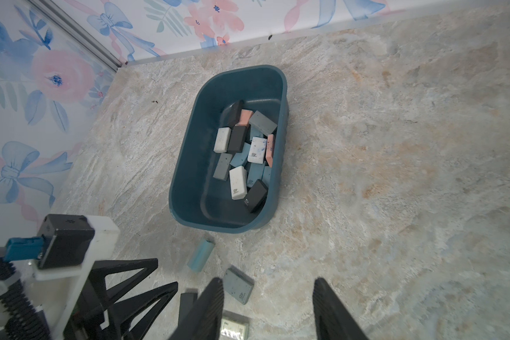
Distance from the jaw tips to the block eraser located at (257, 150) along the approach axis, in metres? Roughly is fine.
Depth-wise, along the approach, the block eraser located at (257, 150) lies in front of the fingers by 0.24 metres.

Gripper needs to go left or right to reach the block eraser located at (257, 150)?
To bring the tool in line with the block eraser located at (257, 150), nudge it left.

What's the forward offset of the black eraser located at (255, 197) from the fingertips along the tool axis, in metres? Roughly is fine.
The gripper's remaining advance to be level with the black eraser located at (255, 197) is 0.19 metres.

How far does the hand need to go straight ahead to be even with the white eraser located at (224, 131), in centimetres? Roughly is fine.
Looking down the gripper's axis, the fingertips are behind the white eraser located at (224, 131) by 30 centimetres.

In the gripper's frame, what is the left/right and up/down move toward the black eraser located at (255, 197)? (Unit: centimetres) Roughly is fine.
The sideways and vertical offset from the gripper's axis to the black eraser located at (255, 197) is 2 centimetres to the left and 7 centimetres down.

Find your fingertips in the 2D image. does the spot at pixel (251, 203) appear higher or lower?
The spot at pixel (251, 203) is higher in the 2D image.

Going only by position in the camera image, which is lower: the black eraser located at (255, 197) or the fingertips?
In the camera image, the fingertips appear lower than the black eraser located at (255, 197).

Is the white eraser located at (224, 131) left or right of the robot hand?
Relative to the end effector, the white eraser located at (224, 131) falls on the left.

